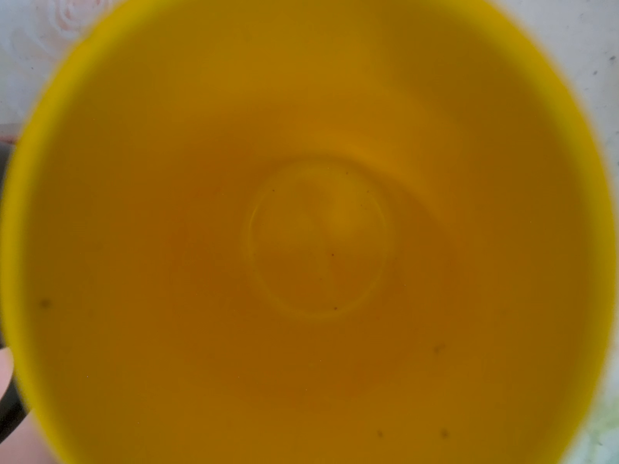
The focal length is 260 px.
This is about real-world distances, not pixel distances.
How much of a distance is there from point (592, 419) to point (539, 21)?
184 mm

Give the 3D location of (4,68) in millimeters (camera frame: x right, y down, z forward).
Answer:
(-163, -82, 146)

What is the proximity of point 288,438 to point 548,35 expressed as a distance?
0.186 meters

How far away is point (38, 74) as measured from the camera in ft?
0.475

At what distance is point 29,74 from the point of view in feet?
0.476

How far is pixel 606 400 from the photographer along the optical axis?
12.6cm

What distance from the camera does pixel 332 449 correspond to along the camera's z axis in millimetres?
60

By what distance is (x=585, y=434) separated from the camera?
0.127 meters

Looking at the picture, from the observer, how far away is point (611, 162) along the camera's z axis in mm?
123

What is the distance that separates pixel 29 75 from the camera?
145mm

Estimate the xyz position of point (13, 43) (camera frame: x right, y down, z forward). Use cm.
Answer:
(-15.6, -9.4, 14.5)

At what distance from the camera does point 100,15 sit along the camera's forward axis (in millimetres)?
141

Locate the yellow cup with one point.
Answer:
[311,241]
